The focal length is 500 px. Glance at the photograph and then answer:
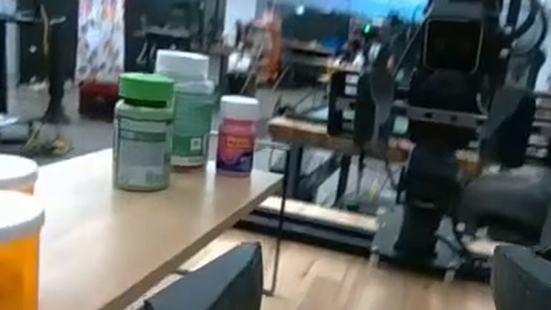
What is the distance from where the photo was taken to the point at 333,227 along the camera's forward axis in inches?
30.52

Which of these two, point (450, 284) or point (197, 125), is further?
point (450, 284)

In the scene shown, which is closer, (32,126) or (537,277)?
(537,277)

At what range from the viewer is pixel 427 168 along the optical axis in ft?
2.128

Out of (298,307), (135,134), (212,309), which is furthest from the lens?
(298,307)

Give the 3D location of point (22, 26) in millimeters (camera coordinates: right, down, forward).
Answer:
(-1859, -946, 4022)

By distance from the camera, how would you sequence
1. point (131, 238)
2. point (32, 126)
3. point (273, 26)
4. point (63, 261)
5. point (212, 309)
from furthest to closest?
point (273, 26)
point (32, 126)
point (131, 238)
point (63, 261)
point (212, 309)

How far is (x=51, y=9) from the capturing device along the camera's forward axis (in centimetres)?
413.2

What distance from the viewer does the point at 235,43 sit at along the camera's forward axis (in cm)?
510.8

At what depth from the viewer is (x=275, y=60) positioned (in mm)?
5037

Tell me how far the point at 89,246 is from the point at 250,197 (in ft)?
0.531

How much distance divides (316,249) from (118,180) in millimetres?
361

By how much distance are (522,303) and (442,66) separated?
41.1 centimetres

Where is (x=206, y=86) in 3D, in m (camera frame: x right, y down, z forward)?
(-0.066, -0.067, 0.508)

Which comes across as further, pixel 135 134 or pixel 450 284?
pixel 450 284

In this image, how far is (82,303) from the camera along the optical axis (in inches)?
10.90

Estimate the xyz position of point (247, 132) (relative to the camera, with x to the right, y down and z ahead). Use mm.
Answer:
(-26, -22, 515)

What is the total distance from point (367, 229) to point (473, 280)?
0.182 m

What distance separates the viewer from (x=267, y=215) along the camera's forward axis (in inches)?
31.43

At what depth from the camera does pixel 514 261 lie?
89mm

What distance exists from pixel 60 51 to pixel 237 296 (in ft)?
14.914

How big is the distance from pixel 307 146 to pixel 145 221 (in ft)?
4.681

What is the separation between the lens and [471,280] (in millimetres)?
671
